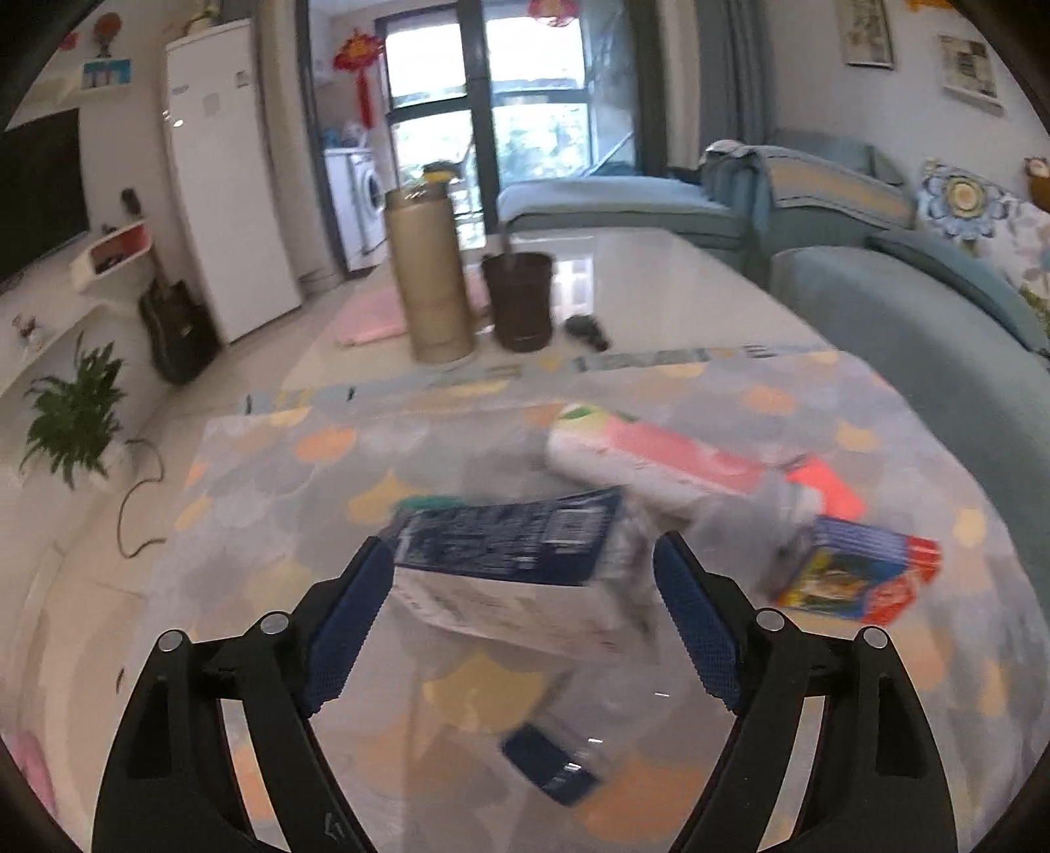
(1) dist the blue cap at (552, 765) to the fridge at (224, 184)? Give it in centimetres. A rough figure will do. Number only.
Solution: 217
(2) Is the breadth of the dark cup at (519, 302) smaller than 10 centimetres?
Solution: yep
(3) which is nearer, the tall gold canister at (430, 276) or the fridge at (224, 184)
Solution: tall gold canister
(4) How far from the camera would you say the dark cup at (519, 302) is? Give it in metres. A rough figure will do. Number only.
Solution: 0.39
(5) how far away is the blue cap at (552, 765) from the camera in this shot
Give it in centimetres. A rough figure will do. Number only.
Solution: 11
